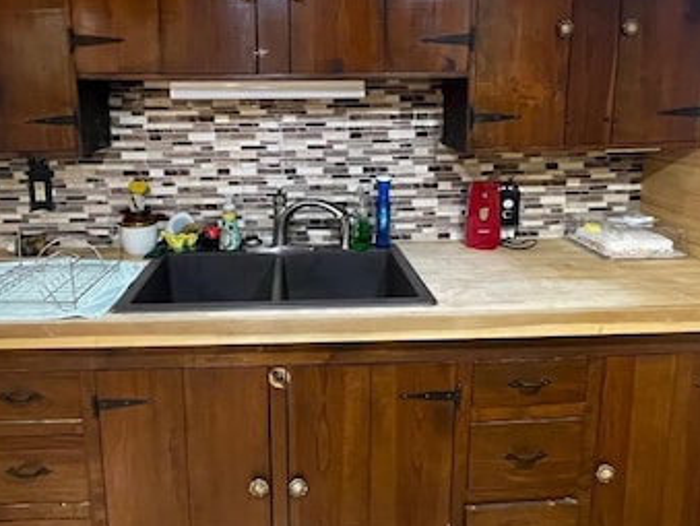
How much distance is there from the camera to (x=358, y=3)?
1513mm

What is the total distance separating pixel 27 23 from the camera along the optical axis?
4.72ft

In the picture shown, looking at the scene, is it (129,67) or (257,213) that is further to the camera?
(257,213)

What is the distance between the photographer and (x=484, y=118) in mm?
1671

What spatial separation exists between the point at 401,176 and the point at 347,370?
81 centimetres

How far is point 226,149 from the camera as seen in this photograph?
1884 mm

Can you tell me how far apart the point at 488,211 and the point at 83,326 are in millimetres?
1350

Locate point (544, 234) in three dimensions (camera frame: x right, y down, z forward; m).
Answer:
(0.73, -0.13, 2.10)

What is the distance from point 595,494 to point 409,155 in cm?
117

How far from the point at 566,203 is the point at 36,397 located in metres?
1.88

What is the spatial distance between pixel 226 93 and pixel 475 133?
31.7 inches

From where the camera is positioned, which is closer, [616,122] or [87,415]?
[87,415]

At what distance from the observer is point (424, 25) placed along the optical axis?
156 cm

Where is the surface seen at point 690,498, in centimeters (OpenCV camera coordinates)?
(95, 64, 172)

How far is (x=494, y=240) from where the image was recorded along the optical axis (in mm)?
1954

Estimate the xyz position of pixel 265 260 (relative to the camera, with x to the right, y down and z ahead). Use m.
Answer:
(-0.31, -0.02, 1.91)

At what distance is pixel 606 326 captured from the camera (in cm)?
148

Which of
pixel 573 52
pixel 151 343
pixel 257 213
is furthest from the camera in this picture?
pixel 257 213

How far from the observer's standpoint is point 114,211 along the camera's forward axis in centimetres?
191

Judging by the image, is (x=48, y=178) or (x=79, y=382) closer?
(x=79, y=382)

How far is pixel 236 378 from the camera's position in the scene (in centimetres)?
146

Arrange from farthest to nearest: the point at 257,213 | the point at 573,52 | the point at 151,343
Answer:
the point at 257,213 → the point at 573,52 → the point at 151,343

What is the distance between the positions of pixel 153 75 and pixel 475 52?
1.01 meters
